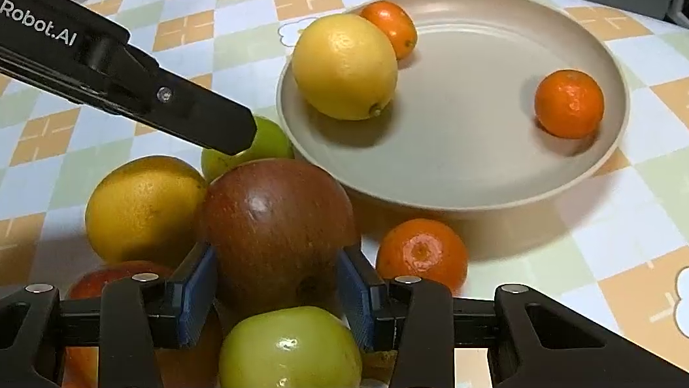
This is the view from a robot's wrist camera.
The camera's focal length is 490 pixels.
The brown fruit @ (276, 218) measures 46 mm across.
The breadth of the yellow fruit @ (345, 65) is about 56 mm.
The segment joining the green apple @ (301, 349) and the beige plate @ (457, 142) has a length of 152 mm.
